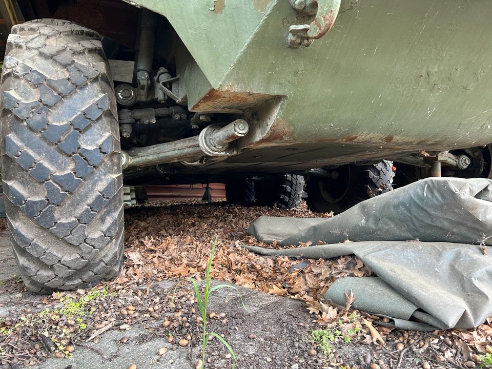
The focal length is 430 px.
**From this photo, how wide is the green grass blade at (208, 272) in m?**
0.01 meters

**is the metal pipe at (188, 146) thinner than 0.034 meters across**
nope

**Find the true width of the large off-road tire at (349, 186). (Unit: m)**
0.31 meters

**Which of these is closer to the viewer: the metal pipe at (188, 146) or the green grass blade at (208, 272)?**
the green grass blade

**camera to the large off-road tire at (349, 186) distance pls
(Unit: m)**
3.33 meters

